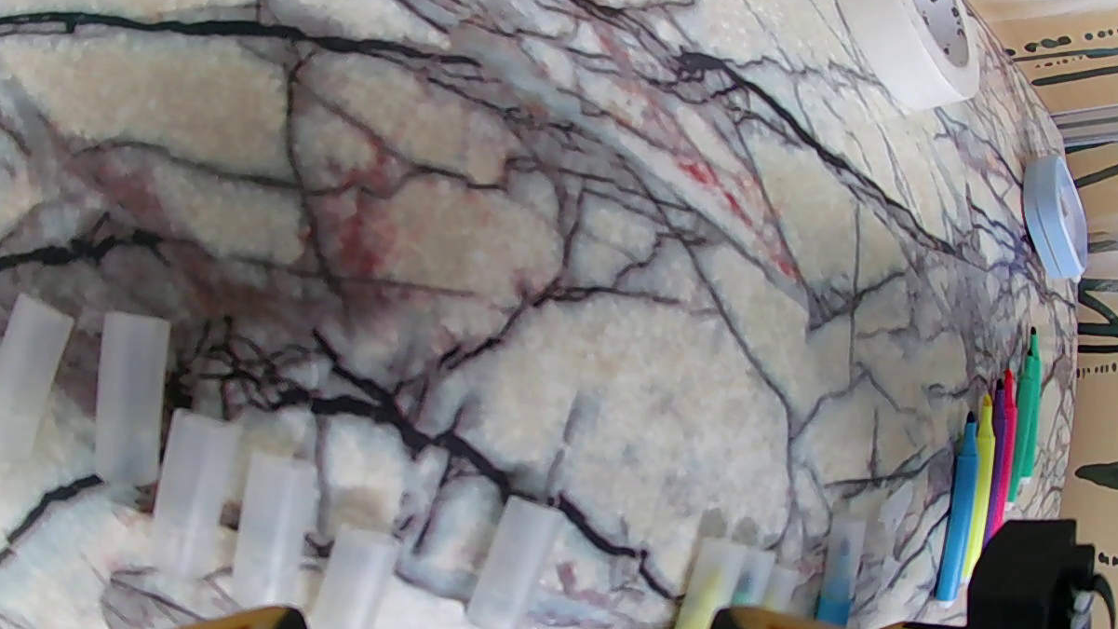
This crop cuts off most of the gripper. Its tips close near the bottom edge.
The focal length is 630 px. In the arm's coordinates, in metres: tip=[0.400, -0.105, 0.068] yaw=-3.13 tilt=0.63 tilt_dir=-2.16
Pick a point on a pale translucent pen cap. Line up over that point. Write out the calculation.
Pale translucent pen cap: at (37, 331)
Spot straight below the gripper: (391, 535)
Gap right in the picture ≈ -0.083 m
Gap up in the picture ≈ 0.046 m
Picture right, in the arm's axes = (cos(yaw), sin(yaw)) = (cos(-3.13), sin(-3.13)) = (-1.000, -0.012)
Picture up, in the arm's axes = (-sin(yaw), cos(yaw)) = (0.012, -1.000)
Move = gap right · picture right + gap up · picture up = -0.083 · (-1.000, -0.012) + 0.046 · (0.012, -1.000) = (0.084, -0.045) m
Goal = tip + move = (0.400, -0.105) + (0.084, -0.045) = (0.484, -0.150) m
Distance to move = √(0.084² + (-0.045)²) = 0.095 m
Lined up to begin with (within 0.02 m)? 0.095 ≥ 0.02, so no
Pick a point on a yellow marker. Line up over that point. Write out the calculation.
Yellow marker: at (985, 417)
Spot straight below the gripper: (391, 535)
Gap right in the picture ≈ 0.349 m
Gap up in the picture ≈ 0.003 m
Picture right, in the arm's axes = (cos(yaw), sin(yaw)) = (cos(-3.13), sin(-3.13)) = (-1.000, -0.012)
Picture up, in the arm's axes = (-sin(yaw), cos(yaw)) = (0.012, -1.000)
Move = gap right · picture right + gap up · picture up = 0.349 · (-1.000, -0.012) + 0.003 · (0.012, -1.000) = (-0.349, -0.007) m
Goal = tip + move = (0.400, -0.105) + (-0.349, -0.007) = (0.051, -0.112) m
Distance to move = √((-0.349)² + (-0.007)²) = 0.349 m
Lined up to begin with (within 0.02 m)? 0.349 ≥ 0.02, so no
